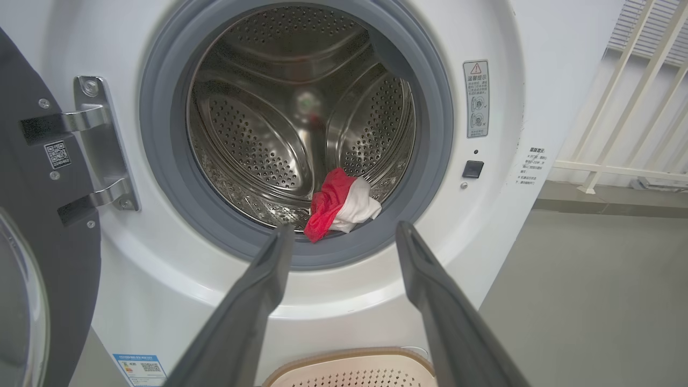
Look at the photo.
> which one is more distant the spot at (483, 209) or the spot at (489, 76)
Answer in JSON.
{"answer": "spot at (483, 209)"}
> Does the spot at (80, 229) sit beyond the 100 millimeters mark from the camera? Answer in JSON.
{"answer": true}
> nearer the camera? the spot at (125, 18) or the spot at (372, 298)
Answer in JSON.
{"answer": "spot at (125, 18)"}
> The spot at (199, 242) is how far from the camera (mm)? Answer in JSON.
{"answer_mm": 332}
> How far away does the spot at (449, 193) sit from the point where this was shot (mm)? Answer in JSON.
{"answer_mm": 339}
> What is the Euclidean distance between the spot at (489, 76) and the spot at (449, 193) (mm)? Answer in JSON.
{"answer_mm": 143}
